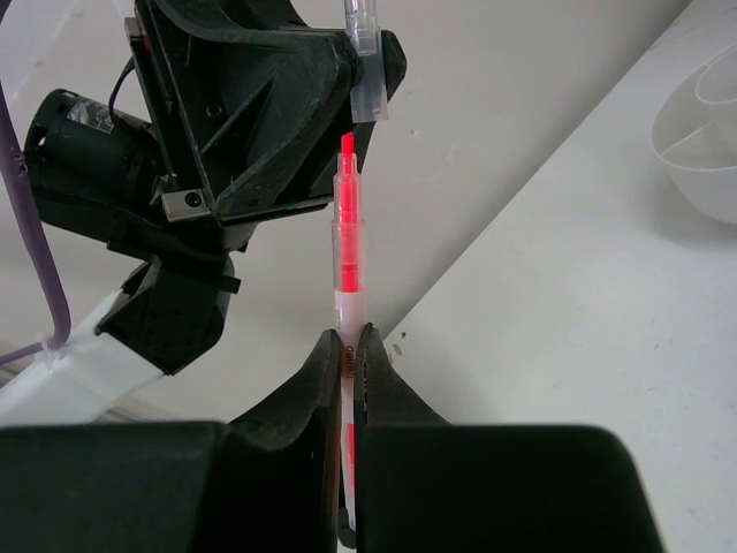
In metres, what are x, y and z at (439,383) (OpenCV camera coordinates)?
(0.085, 0.128, 0.565)

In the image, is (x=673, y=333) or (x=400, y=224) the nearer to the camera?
(x=673, y=333)

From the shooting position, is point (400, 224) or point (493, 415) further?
point (400, 224)

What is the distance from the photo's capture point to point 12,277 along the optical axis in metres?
0.561

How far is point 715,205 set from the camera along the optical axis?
0.365 metres

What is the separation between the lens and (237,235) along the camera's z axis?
27.0 cm

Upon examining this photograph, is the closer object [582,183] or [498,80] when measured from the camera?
[582,183]

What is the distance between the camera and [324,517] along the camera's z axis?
0.066 metres

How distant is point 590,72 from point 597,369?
456mm

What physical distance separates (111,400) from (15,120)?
0.391 meters

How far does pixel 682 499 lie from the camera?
1.030ft

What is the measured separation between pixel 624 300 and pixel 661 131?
15.4cm

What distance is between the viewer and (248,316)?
2.196 ft

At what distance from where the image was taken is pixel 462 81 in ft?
1.993

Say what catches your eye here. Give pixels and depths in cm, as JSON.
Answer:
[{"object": "thin red pen", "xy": [347, 248], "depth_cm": 12.9}, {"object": "white divided cup", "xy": [700, 133], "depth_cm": 36.3}]

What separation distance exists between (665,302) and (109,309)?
0.443 m

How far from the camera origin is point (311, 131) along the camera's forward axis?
134mm

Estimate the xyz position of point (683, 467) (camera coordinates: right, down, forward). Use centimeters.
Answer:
(22.5, 13.5, 32.4)
